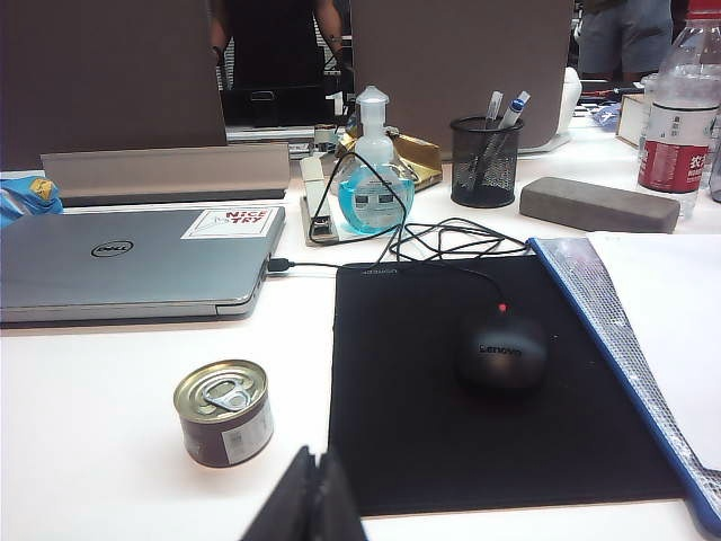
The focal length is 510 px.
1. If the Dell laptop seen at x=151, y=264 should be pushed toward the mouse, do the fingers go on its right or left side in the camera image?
Left
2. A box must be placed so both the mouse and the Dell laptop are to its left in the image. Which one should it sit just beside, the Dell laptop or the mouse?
The mouse
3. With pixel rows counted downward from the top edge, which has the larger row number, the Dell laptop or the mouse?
The mouse
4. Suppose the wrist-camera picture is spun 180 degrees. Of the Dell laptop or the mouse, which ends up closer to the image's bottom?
The Dell laptop
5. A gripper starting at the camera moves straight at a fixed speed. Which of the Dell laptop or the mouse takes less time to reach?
The mouse
